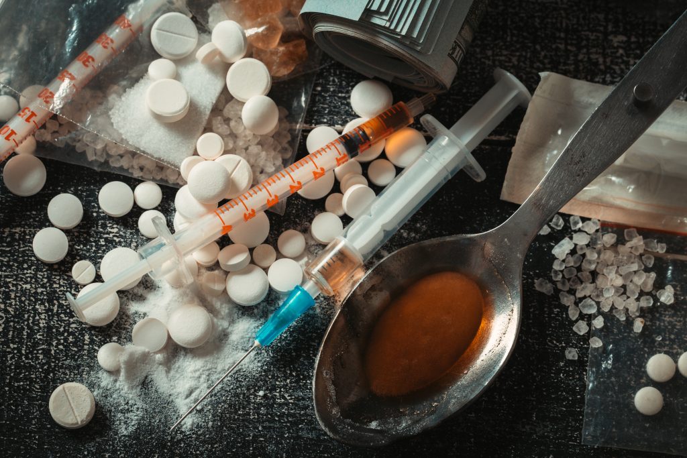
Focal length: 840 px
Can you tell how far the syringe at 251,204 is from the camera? 21.2 centimetres
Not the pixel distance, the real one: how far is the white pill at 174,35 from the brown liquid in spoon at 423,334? 9.9 centimetres
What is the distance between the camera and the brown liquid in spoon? 20.6 centimetres
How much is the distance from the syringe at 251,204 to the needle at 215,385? 4.5 centimetres
